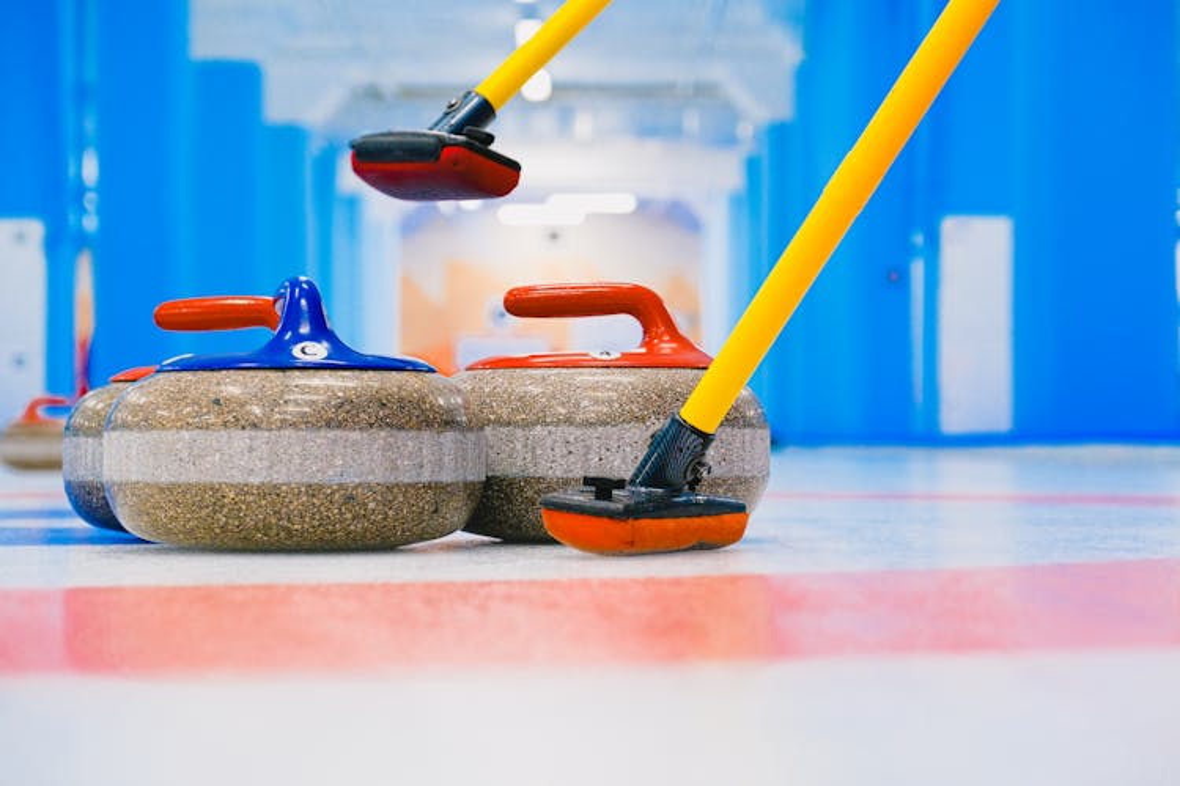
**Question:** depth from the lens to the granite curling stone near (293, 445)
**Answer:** 1.401m.

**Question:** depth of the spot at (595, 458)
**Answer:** 1.513m.

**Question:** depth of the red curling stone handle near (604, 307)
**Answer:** 1.581m.

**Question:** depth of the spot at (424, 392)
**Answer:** 1.446m.

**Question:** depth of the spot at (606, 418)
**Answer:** 1.513m.

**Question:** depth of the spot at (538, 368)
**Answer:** 1.556m.

